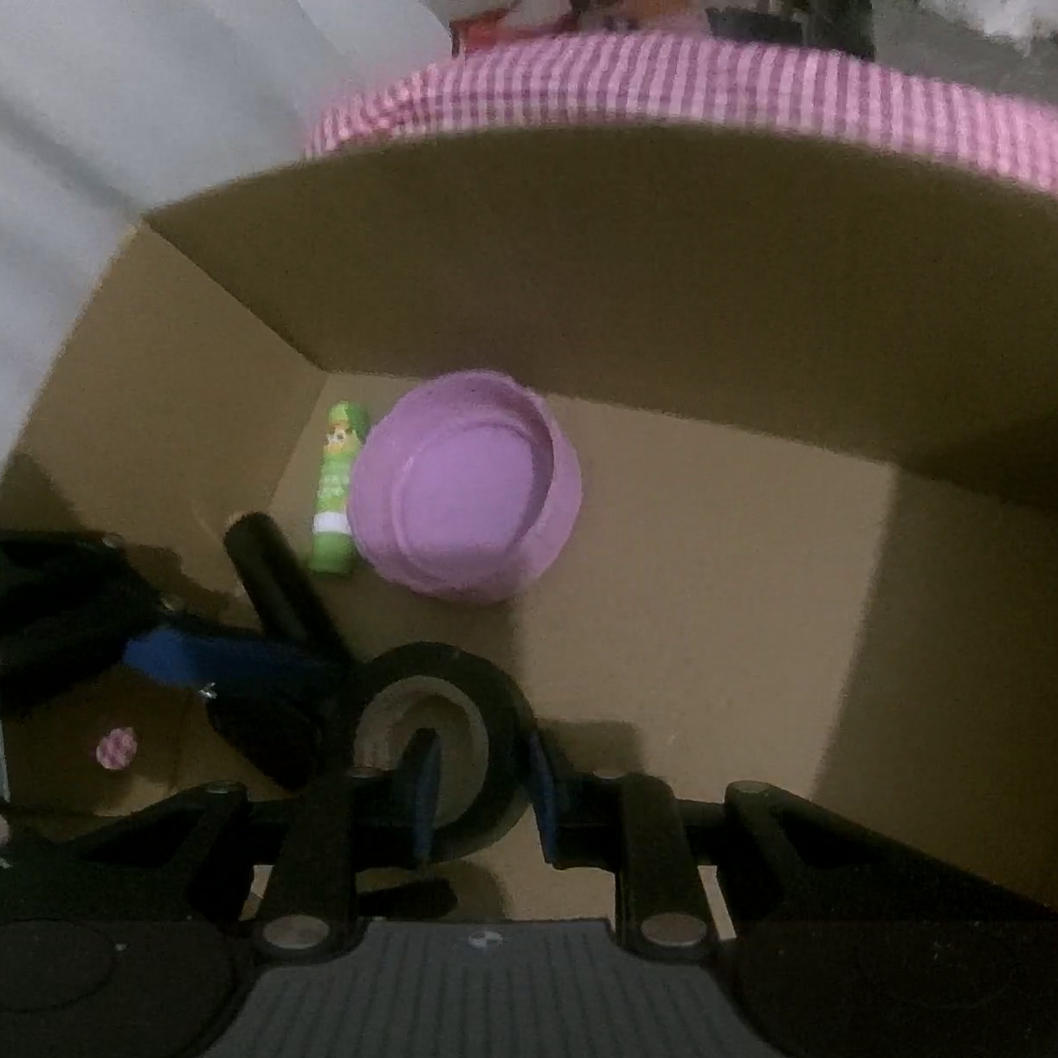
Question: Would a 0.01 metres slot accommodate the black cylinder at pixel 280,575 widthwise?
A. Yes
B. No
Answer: B.

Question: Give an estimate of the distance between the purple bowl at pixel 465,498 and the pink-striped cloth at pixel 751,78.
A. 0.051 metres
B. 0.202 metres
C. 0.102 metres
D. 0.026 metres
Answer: B.

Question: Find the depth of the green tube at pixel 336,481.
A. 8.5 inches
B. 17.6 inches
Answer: A.

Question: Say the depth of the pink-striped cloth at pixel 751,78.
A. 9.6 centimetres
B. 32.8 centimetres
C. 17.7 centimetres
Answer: C.

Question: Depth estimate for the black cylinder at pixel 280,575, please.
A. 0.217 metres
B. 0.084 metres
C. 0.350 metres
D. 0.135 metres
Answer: A.

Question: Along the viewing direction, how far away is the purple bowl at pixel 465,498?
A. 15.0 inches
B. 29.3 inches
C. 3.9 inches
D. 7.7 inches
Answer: D.

